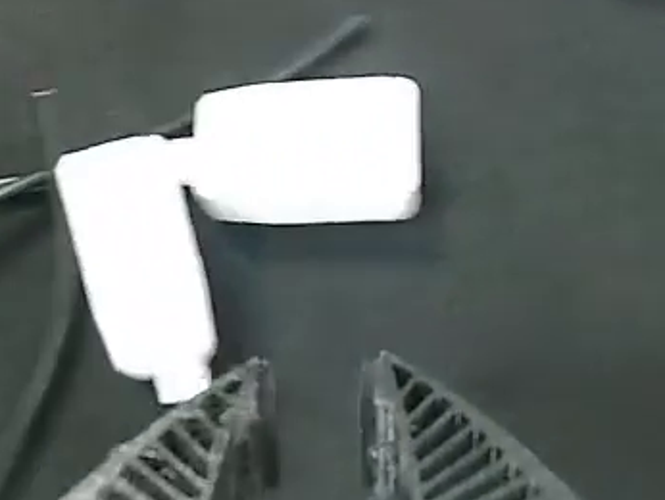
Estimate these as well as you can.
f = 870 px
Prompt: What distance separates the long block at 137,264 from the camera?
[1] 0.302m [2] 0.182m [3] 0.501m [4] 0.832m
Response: [2] 0.182m

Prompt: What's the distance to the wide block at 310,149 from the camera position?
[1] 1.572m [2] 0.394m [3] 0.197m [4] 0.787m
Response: [3] 0.197m

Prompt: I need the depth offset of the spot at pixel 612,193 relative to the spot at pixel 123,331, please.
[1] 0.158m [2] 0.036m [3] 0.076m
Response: [2] 0.036m

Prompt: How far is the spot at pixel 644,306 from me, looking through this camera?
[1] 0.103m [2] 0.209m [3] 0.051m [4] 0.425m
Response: [2] 0.209m

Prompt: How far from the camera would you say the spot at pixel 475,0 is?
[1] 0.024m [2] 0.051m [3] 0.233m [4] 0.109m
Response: [3] 0.233m

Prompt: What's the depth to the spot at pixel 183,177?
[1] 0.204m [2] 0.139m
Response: [1] 0.204m

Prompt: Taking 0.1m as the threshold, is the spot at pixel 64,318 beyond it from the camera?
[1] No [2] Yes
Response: [2] Yes

